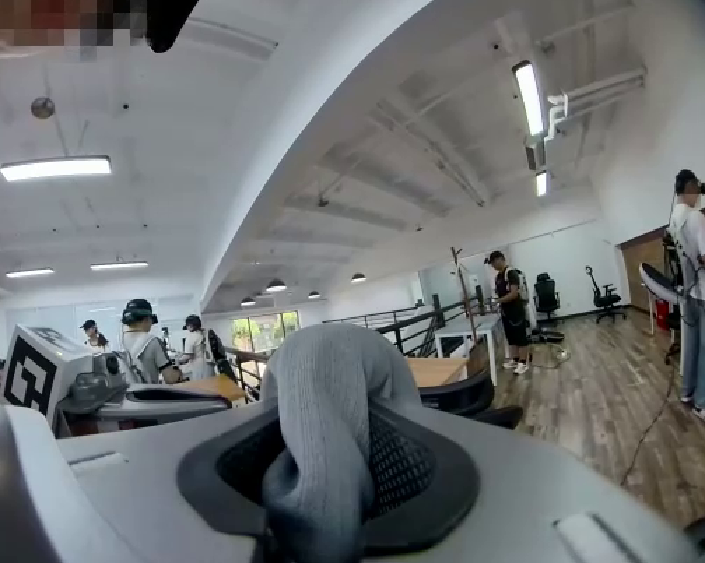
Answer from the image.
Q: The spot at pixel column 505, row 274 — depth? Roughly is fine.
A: The spot at pixel column 505, row 274 sits about 9 ft away.
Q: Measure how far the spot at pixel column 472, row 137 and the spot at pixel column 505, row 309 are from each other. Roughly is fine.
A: approx 9 ft
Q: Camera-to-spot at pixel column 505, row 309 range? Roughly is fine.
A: Looks like 9 ft.
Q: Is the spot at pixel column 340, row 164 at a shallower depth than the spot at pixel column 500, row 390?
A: no
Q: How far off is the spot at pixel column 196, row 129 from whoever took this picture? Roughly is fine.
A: About 6 ft.
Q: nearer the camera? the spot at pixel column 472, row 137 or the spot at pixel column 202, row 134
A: The spot at pixel column 202, row 134 is closest.
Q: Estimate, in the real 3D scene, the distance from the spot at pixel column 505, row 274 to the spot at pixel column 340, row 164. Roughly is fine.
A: Around 10 ft.
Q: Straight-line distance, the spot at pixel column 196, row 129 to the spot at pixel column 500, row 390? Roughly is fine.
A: About 16 ft, straight-line.
